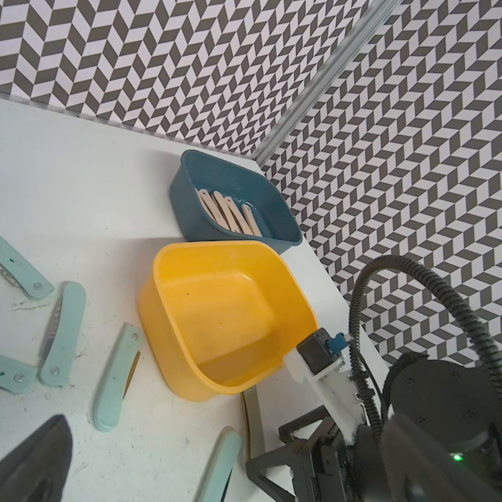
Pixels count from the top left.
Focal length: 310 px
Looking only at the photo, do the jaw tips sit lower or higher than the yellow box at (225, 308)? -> lower
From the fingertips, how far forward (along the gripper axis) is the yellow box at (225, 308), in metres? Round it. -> 0.30 metres
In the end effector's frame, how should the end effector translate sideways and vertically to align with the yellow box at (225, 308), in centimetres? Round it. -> right 2 centimetres, then down 19 centimetres
